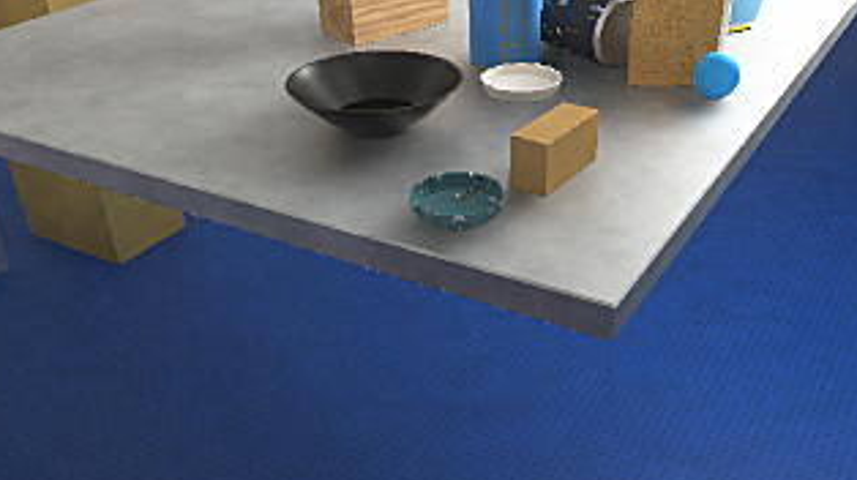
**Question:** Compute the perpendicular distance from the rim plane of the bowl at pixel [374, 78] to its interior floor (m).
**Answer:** 0.034

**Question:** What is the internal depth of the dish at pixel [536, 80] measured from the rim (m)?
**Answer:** 0.010

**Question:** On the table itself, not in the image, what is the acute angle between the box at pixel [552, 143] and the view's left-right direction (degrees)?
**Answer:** 53

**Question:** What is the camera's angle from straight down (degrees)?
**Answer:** 60

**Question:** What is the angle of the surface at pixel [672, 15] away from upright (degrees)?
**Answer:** 0

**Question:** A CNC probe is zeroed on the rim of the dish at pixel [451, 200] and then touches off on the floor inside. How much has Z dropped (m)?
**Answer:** 0.012

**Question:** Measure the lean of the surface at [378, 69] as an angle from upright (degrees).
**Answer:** 46

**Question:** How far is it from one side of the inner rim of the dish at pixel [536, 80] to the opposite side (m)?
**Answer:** 0.075

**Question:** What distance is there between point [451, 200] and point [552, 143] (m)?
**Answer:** 0.087

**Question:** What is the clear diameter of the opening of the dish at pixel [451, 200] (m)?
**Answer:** 0.068

